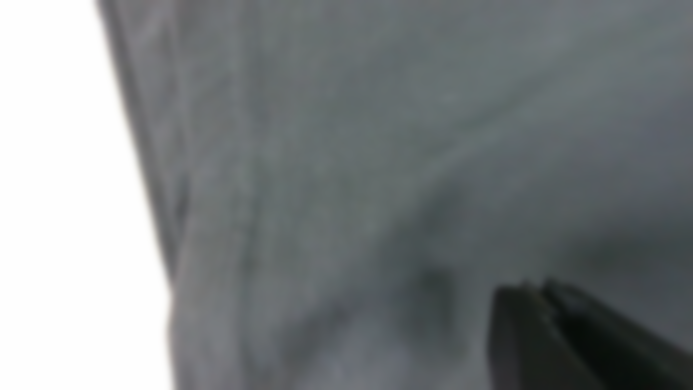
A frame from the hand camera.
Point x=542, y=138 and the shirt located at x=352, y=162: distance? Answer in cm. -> Approximately 6.5 cm
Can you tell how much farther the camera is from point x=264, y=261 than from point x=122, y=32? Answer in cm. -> Approximately 2.3 cm
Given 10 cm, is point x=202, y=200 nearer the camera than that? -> No
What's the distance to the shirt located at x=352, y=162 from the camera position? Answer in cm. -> Approximately 16.0 cm
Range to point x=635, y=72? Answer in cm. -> Approximately 16.4 cm
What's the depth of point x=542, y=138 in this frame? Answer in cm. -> Approximately 16.6 cm
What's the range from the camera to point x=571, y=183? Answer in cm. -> Approximately 17.1 cm
